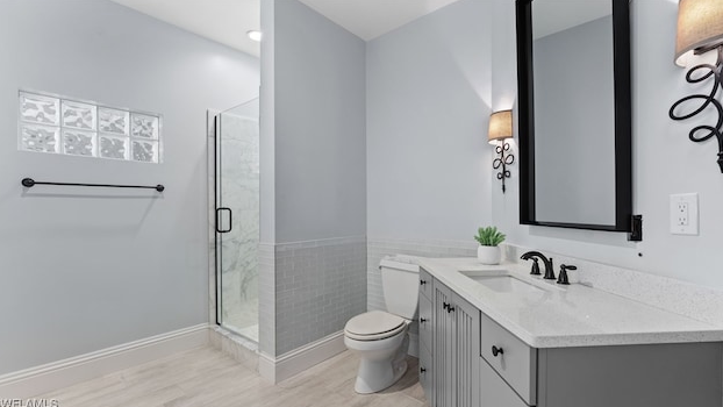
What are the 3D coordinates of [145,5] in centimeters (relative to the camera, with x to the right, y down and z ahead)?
(-156, -143, 246)

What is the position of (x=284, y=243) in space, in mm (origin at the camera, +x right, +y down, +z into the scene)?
(-534, 277, 2346)

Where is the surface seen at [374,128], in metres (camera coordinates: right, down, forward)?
(0.12, -0.66, 2.98)

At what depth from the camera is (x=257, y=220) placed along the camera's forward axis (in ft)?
8.26

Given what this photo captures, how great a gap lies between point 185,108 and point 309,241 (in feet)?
5.04

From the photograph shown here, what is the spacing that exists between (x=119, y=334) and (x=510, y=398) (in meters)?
2.61

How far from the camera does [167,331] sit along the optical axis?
2.67m

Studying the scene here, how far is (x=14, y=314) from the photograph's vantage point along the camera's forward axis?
6.59ft

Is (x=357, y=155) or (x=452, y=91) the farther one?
(x=357, y=155)

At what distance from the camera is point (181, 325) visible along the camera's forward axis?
9.05 ft

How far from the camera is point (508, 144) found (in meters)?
2.11

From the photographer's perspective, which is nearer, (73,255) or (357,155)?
(73,255)

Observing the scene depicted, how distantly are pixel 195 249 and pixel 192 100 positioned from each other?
4.10 ft

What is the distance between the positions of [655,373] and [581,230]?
0.73 metres

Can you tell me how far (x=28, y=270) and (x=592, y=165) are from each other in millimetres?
3133

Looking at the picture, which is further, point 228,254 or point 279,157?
point 228,254

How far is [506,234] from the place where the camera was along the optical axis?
2.12m

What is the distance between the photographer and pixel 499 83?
2.18m

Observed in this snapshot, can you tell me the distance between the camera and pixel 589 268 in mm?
1446

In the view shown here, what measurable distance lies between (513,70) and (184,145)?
98.9 inches

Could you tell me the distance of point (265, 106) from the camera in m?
2.35
